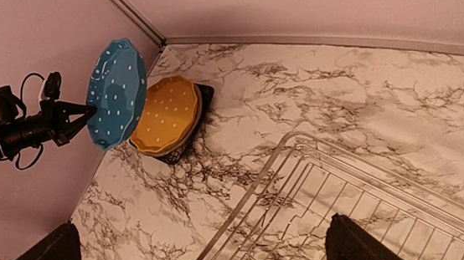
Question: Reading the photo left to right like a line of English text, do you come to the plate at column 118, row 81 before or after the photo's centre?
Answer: Before.

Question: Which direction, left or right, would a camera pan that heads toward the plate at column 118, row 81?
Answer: Left.

